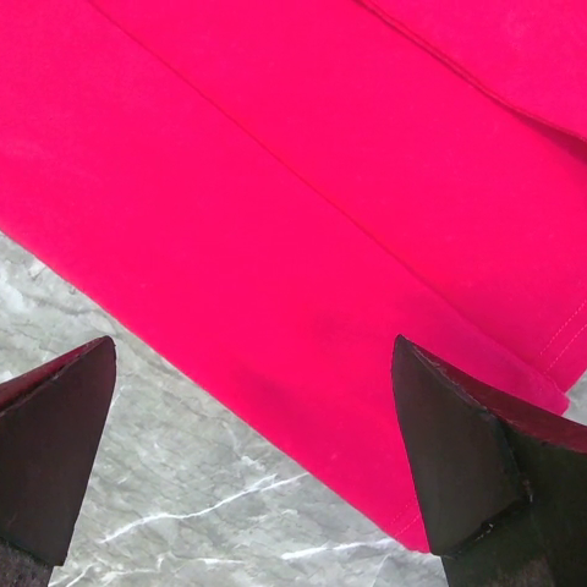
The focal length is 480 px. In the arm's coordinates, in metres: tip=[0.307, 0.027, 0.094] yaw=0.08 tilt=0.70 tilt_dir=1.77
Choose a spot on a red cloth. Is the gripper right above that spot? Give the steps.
Red cloth: at (278, 186)
Spot straight below the gripper: (274, 299)
Gap right in the image ≈ 0.001 m
Gap up in the image ≈ 0.052 m
Image right, in the arm's axes = (cos(yaw), sin(yaw)) = (cos(0.08), sin(0.08)) = (0.997, 0.080)
Image up, in the arm's axes = (-sin(yaw), cos(yaw)) = (-0.080, 0.997)
Move = gap right × image right + gap up × image up = 0.001 × (0.997, 0.080) + 0.052 × (-0.080, 0.997) = (-0.003, 0.052) m
Goal = tip + move = (0.307, 0.027) + (-0.003, 0.052) = (0.304, 0.079) m
Distance to move = √((-0.003)² + 0.052²) = 0.052 m
Lined up (within 0.02 m)? 0.052 ≥ 0.02, so no
